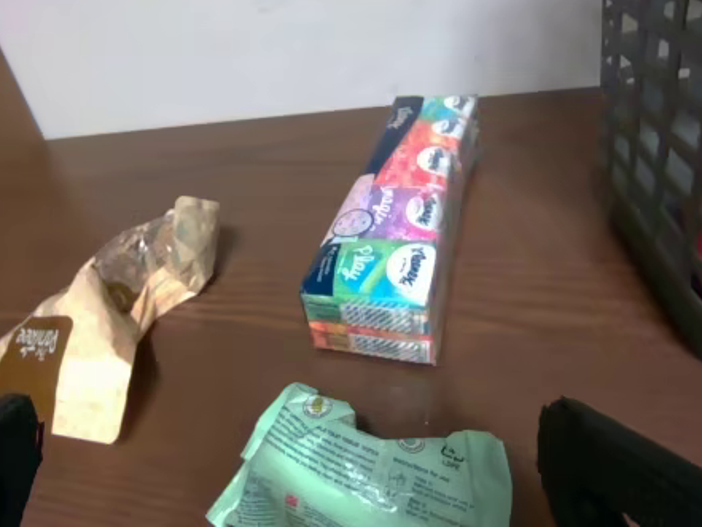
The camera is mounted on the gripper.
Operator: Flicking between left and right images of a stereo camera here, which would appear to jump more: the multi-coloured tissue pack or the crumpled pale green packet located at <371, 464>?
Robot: The crumpled pale green packet
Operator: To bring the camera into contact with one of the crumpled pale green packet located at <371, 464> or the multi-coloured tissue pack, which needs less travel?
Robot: The crumpled pale green packet
